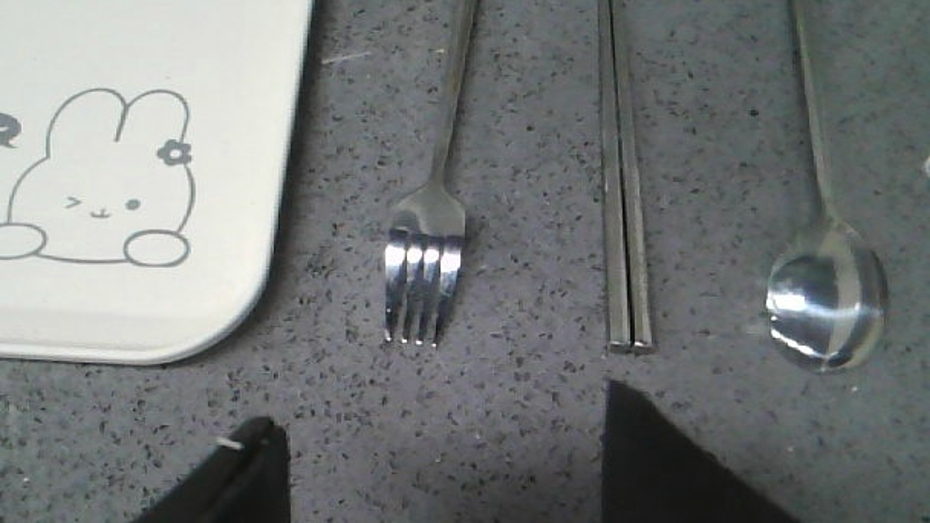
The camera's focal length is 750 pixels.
The spoon @ <826, 285> lies at roughly 24 centimetres from the camera.
Laterally, the white plate @ <129, 42> lies away from the gripper tips by 12 centimetres to the left.
Per the wrist feed, pointing the jaws at the white plate @ <129, 42> needs a move up.
The side of the gripper that the spoon @ <826, 285> is on is the right.
The z-distance from the camera to the white plate @ <129, 42> is 29 centimetres.
